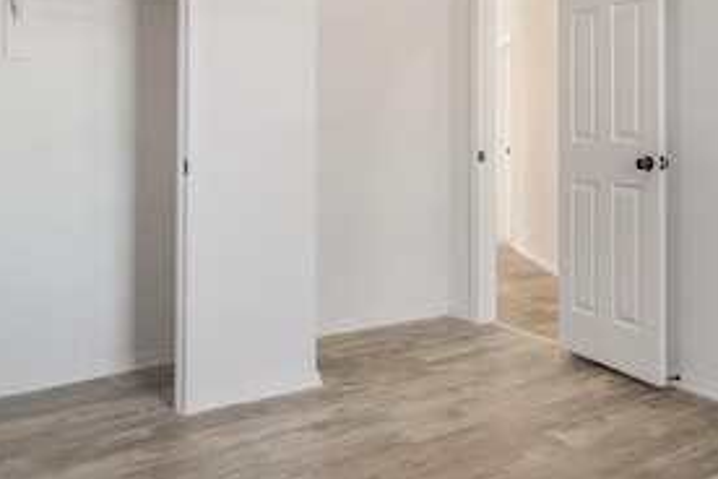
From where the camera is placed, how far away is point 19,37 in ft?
10.8

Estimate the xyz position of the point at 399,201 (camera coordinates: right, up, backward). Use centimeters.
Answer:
(25, 23, -440)

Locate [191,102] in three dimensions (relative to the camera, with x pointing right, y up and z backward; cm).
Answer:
(-62, 54, -302)

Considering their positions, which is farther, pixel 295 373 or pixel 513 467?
pixel 295 373

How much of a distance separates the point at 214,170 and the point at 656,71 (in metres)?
1.82

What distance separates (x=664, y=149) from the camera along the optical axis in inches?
118

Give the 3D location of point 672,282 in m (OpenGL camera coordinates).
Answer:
(1.34, -0.19, -3.12)

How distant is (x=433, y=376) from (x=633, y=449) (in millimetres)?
1065

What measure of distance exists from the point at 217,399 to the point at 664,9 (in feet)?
7.82

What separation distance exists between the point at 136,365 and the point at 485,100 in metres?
2.18

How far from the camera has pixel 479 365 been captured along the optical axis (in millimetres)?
3563

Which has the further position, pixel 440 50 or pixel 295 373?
pixel 440 50

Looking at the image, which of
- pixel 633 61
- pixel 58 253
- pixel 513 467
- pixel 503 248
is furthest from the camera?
pixel 503 248

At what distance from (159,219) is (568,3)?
215 cm

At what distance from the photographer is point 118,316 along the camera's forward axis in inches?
145

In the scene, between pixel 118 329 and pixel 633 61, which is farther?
pixel 118 329

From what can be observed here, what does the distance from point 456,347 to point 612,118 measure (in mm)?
1405

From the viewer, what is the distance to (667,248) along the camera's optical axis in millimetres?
3089

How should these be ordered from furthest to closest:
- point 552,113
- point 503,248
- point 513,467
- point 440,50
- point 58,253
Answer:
point 503,248 > point 552,113 > point 440,50 > point 58,253 > point 513,467

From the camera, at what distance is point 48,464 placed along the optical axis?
2.78 meters

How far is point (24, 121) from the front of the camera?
3.39m

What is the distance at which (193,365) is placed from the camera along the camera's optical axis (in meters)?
3.15

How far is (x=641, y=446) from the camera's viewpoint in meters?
2.59
